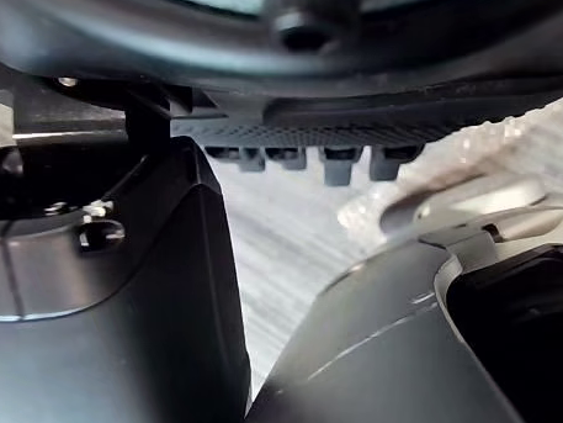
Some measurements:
Prompt: Is the surface at (430, 170) at a shallower depth than the surface at (376, 395)?
(A) Yes
(B) No
Response: B

Prompt: I want to know how far the surface at (394, 386) is from the camera.
(A) 0.073 meters
(B) 0.346 meters
(C) 0.159 meters
Response: A

Prompt: For the surface at (483, 411) and the surface at (31, 62), which is farther from the camera?
(A) the surface at (483, 411)
(B) the surface at (31, 62)
Response: A

Prompt: So is the surface at (526, 54) further from the camera than 0.11 meters, would you say?
(A) No
(B) Yes
Response: A

